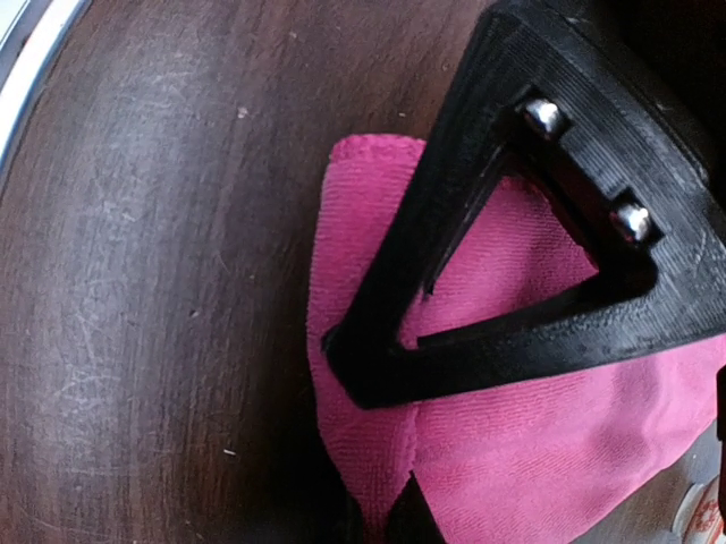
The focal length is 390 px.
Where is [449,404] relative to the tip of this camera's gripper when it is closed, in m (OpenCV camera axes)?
(0.020, -0.018, 0.006)

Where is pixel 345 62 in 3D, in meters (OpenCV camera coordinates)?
(-0.007, -0.059, 0.099)

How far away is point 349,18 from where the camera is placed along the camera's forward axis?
0.099m

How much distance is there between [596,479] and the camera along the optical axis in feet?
0.405

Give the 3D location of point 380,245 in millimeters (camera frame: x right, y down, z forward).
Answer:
(2, -4, 70)

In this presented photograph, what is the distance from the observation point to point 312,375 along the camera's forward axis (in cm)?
8.5

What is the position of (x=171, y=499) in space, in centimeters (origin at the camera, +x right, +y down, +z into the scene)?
(-5.1, 6.0, 7.9)

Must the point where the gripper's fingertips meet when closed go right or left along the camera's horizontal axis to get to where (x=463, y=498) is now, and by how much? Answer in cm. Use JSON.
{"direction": "right", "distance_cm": 2.7}

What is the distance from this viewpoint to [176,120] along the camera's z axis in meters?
0.082

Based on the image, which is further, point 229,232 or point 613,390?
point 613,390

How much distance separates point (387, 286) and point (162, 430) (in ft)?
0.215

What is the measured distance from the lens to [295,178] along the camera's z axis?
9.3 centimetres

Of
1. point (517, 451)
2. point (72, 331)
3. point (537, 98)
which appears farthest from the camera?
point (517, 451)

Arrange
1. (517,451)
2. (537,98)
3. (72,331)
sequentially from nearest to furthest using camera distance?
(537,98) → (72,331) → (517,451)

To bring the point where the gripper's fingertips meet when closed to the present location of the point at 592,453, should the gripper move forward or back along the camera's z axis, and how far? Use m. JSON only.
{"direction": "forward", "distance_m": 0.032}

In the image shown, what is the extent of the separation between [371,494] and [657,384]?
14.7 centimetres

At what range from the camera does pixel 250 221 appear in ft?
0.292

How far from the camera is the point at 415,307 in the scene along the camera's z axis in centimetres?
7.2

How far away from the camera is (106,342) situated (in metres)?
0.075

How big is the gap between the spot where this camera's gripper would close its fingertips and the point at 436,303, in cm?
4.9

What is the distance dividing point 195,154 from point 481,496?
12.7 cm

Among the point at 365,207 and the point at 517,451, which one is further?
the point at 517,451

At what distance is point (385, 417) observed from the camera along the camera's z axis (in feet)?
0.258

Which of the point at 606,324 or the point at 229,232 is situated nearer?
the point at 606,324

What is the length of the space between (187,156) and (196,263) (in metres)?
0.026

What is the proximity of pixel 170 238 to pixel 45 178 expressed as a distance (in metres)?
0.038

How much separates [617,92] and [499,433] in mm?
97
